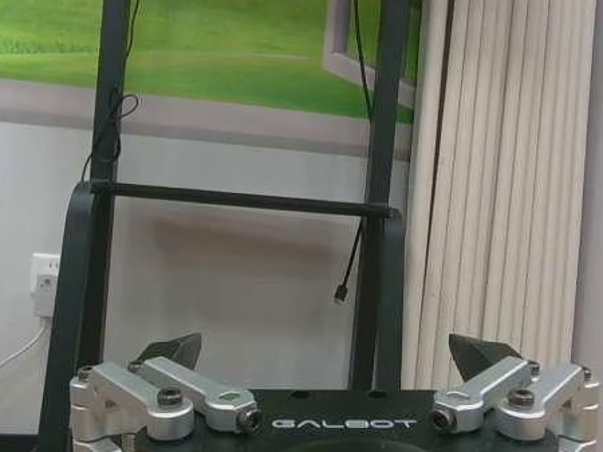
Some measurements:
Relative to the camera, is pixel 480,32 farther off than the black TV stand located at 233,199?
yes
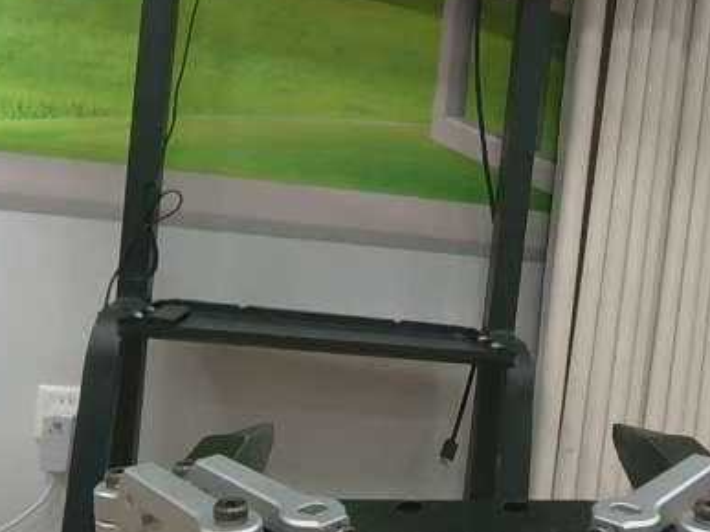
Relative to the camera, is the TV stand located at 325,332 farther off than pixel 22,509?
no
